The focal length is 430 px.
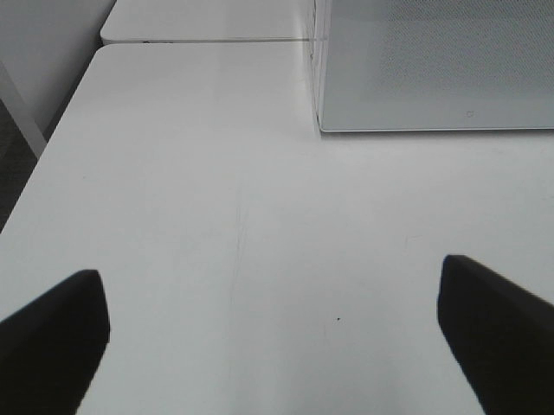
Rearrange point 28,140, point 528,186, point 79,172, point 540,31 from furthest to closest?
point 28,140 > point 79,172 > point 528,186 > point 540,31

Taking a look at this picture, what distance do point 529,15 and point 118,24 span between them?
2.030ft

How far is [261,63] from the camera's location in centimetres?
65.6

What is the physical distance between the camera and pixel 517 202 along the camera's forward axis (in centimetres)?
46.2

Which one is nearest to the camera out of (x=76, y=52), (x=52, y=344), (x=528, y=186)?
(x=52, y=344)

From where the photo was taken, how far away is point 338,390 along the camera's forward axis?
0.342 meters

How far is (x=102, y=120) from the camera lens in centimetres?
57.5

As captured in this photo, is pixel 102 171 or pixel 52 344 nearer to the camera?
pixel 52 344

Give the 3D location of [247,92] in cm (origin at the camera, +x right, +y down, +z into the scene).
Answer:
(-4.0, -13.8, 60.9)

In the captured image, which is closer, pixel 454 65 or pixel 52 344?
pixel 52 344

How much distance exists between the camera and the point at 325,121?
513 mm

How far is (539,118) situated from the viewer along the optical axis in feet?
1.670

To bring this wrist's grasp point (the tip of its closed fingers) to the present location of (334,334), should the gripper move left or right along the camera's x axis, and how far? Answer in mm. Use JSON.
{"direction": "right", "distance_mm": 51}

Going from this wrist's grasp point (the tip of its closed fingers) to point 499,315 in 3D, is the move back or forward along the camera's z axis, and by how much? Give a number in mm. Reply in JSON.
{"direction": "back", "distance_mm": 27}

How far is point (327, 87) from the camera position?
477mm

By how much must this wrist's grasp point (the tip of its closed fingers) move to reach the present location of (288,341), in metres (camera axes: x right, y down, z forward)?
(0.011, 0.100, 0.248)

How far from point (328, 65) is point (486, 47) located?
161 millimetres

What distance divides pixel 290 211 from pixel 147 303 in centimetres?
17.1

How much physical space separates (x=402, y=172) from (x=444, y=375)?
0.741 ft

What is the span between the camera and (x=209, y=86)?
2.037ft

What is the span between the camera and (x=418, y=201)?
1.534 ft

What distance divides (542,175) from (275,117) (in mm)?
322

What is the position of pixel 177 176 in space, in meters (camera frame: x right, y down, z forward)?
(-0.115, -0.014, 0.503)

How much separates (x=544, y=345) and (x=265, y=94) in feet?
1.811

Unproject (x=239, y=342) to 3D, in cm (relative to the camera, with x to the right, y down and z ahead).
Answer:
(-3.1, 13.3, 37.0)

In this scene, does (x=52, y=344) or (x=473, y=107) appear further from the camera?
(x=473, y=107)

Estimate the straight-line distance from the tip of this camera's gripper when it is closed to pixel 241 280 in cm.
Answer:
29.6
